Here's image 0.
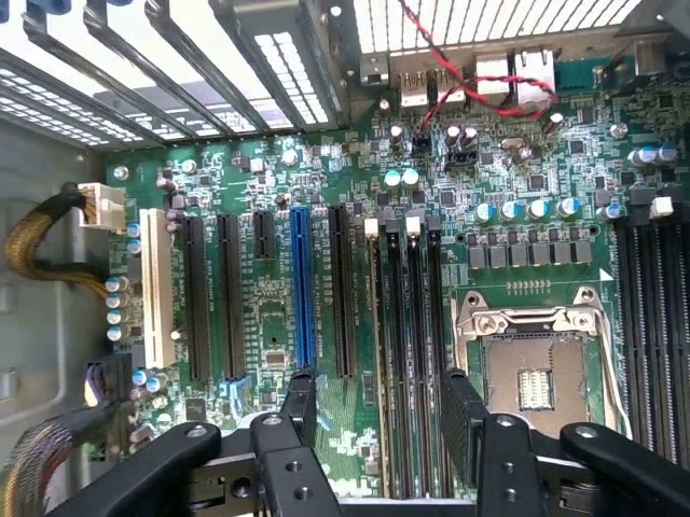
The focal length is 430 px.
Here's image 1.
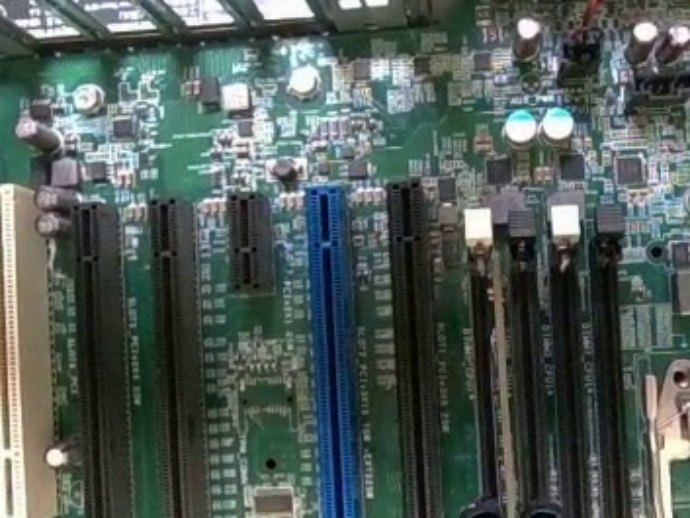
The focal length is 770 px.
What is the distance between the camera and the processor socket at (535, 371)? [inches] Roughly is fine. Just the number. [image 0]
8
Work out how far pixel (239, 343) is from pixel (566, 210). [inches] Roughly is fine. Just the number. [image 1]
4
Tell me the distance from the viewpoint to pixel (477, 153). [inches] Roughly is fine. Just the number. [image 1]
8
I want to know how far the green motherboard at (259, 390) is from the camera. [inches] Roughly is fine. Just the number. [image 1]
8
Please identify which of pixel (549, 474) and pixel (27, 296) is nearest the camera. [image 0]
pixel (549, 474)
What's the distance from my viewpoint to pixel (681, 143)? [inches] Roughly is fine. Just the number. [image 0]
8
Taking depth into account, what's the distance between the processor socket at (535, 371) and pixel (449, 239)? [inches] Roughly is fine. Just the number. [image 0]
3
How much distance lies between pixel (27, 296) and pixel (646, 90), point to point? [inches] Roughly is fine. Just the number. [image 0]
13
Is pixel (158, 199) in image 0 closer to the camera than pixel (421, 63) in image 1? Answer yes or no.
No.
